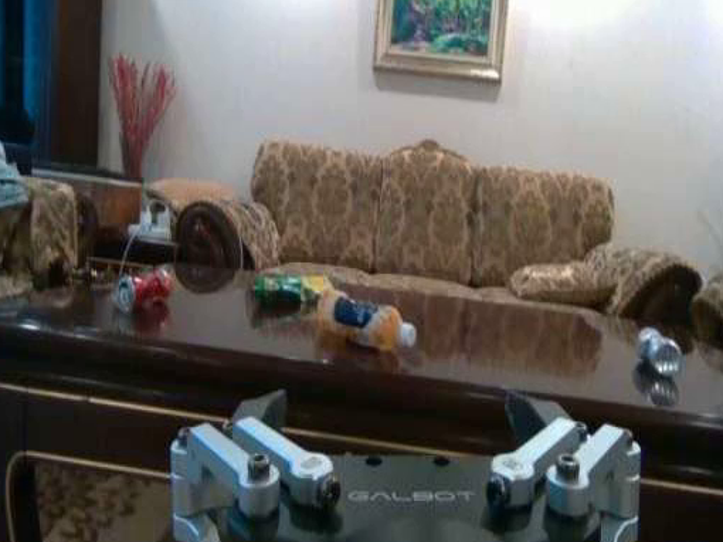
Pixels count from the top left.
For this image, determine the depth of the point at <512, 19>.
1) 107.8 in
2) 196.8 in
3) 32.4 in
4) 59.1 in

1) 107.8 in

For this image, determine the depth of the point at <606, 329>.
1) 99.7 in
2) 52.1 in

2) 52.1 in

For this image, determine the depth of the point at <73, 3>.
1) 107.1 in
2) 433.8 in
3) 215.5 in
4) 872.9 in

1) 107.1 in

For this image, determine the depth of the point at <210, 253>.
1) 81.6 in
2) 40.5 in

1) 81.6 in

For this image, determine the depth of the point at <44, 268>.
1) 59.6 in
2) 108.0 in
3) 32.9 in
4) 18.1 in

1) 59.6 in

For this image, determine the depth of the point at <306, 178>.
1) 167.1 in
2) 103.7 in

2) 103.7 in

